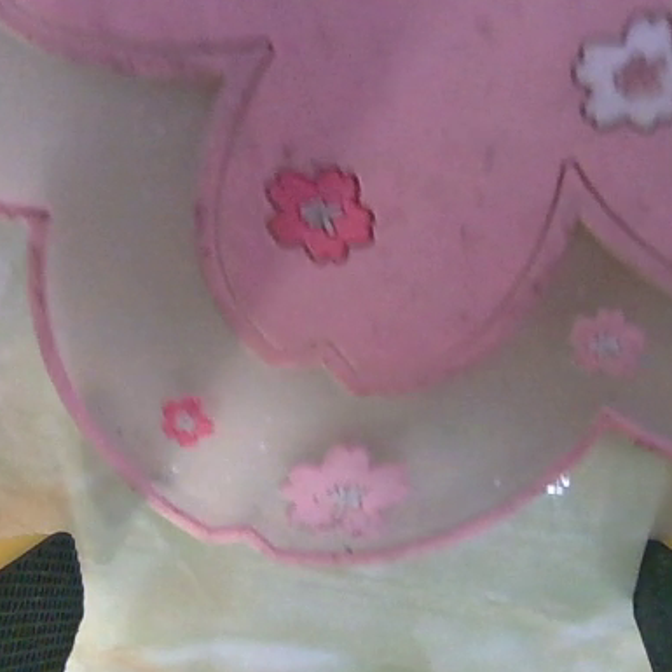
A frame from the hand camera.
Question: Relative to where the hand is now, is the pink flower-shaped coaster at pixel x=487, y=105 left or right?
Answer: With the gripper as reference, the pink flower-shaped coaster at pixel x=487, y=105 sits to the right.

